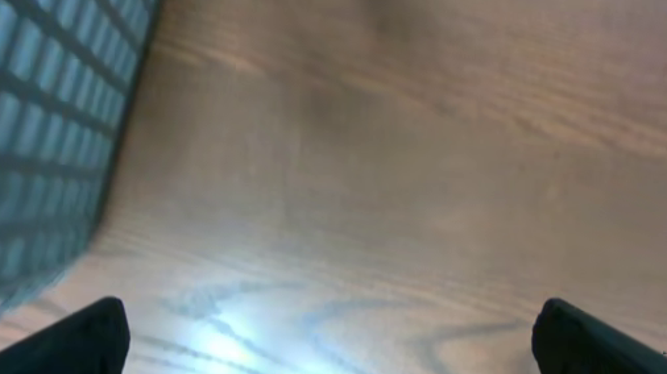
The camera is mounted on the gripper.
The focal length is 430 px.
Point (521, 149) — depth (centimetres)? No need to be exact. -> Depth: 42 cm.
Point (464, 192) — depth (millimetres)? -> The camera is 414 mm from point (464, 192).
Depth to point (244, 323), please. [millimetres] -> It's 390 mm away.
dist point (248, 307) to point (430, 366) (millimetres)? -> 176 mm
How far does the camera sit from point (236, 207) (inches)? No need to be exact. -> I'd say 16 in.
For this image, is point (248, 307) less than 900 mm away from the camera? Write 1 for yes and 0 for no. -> 1
